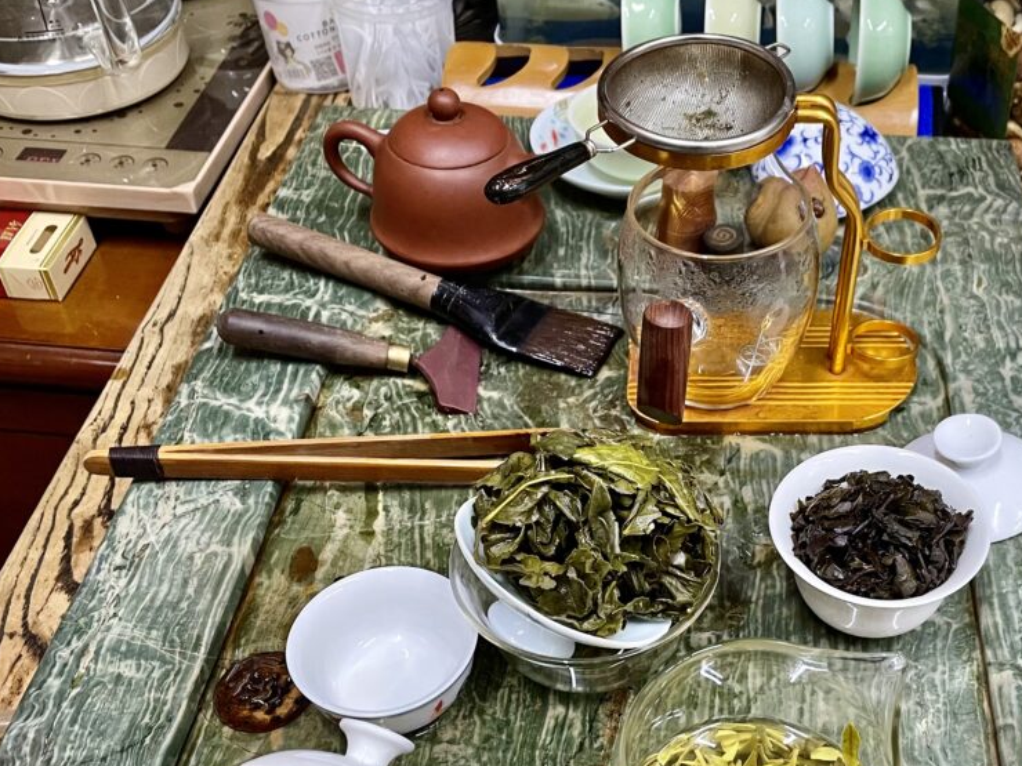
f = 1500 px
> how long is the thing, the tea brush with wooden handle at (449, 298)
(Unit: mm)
176 millimetres or so.
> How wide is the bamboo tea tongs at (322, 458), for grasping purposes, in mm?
My estimate is 16 millimetres.
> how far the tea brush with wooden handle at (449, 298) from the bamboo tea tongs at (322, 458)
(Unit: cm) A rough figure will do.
I get 11 centimetres.
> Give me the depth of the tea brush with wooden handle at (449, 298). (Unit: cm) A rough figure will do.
69 centimetres, roughly.
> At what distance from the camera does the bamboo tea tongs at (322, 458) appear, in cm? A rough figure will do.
62 centimetres.
